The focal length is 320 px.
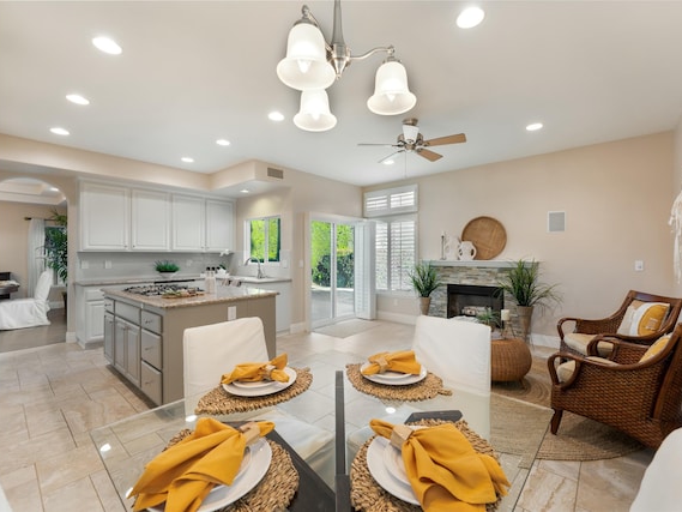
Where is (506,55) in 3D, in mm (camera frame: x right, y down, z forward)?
(1205, -1453, 2250)

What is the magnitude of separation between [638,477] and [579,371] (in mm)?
603

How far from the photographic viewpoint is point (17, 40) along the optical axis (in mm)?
2208

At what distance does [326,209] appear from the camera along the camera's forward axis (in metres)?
5.89

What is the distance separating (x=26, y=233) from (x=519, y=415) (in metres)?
10.2

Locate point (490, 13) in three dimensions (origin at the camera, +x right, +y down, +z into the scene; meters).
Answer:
(0.90, -1.45, 1.86)

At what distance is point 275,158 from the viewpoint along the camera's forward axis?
4.78 metres

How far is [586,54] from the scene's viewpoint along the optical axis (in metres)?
2.21

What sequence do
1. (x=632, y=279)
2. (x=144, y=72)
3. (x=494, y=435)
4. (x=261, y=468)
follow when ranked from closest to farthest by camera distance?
(x=261, y=468), (x=494, y=435), (x=144, y=72), (x=632, y=279)

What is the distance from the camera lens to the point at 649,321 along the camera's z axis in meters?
2.75

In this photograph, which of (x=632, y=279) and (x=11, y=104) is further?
(x=632, y=279)

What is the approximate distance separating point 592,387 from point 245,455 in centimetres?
224

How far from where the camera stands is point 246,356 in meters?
1.91

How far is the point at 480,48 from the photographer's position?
7.14 ft

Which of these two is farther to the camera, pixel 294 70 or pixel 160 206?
pixel 160 206

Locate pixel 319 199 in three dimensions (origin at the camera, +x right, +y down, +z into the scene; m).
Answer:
(-0.38, -1.02, 5.77)

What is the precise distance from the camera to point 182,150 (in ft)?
14.6

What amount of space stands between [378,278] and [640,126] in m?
4.37

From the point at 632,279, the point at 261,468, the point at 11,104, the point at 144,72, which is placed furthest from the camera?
the point at 632,279

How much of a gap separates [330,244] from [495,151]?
3.17 metres

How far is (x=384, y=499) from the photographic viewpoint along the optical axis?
76cm

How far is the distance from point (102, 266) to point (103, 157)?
1.72m
